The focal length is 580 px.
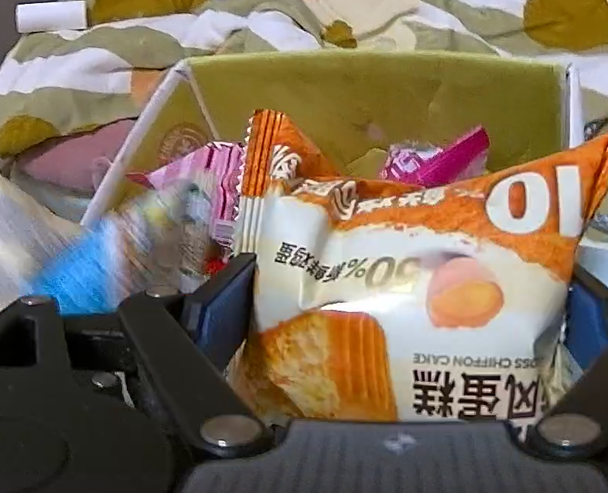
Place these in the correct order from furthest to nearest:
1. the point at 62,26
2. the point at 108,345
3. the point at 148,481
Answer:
the point at 62,26 > the point at 108,345 > the point at 148,481

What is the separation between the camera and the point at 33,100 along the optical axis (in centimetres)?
81.1

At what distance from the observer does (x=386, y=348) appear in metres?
0.11

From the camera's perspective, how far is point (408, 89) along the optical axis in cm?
30.7

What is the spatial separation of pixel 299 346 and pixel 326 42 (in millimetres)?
714

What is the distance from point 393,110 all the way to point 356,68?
0.04 metres

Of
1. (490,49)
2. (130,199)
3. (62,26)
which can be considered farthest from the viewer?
(62,26)

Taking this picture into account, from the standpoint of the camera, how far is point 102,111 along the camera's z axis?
0.81 m

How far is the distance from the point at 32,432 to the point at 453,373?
0.255 ft

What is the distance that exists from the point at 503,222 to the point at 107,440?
85 mm

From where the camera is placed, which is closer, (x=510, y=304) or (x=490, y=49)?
(x=510, y=304)

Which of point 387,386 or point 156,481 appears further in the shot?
point 387,386

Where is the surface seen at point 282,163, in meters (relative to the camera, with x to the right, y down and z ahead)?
(-0.005, -0.020, 0.138)

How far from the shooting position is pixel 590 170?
109 mm

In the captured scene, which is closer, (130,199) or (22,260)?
(22,260)

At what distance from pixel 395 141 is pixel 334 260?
0.24 meters

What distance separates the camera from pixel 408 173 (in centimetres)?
29.1

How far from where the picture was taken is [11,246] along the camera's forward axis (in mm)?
217

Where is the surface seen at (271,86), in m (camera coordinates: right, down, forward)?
(-0.021, -0.097, 0.343)

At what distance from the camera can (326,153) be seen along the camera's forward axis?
374 millimetres

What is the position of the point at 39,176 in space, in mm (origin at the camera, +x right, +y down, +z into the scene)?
(-443, -96, 886)

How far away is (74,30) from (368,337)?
972mm

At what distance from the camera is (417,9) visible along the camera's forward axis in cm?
70.5
